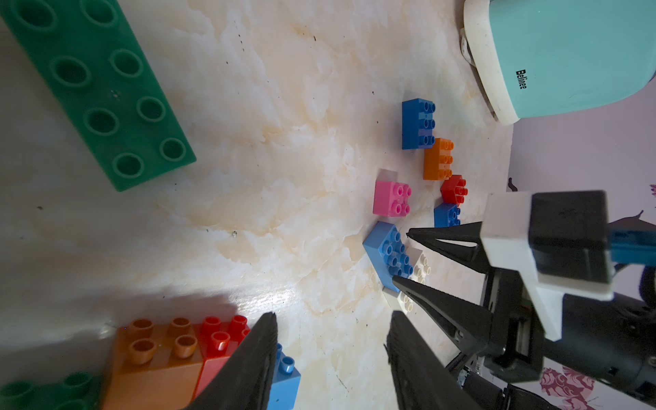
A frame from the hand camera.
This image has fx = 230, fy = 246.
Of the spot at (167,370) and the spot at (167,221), the spot at (167,221) is lower.
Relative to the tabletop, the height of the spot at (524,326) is 11.8 centimeters.
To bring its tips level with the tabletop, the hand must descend 7.2 centimeters.
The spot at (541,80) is 7.9 centimeters above the tabletop.
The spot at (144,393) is 3.2 centimeters above the tabletop.
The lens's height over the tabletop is 13.9 centimeters.
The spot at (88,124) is 2.3 centimeters above the tabletop.
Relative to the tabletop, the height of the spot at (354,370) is 0.0 centimeters.
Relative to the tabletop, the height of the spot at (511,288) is 10.8 centimeters.
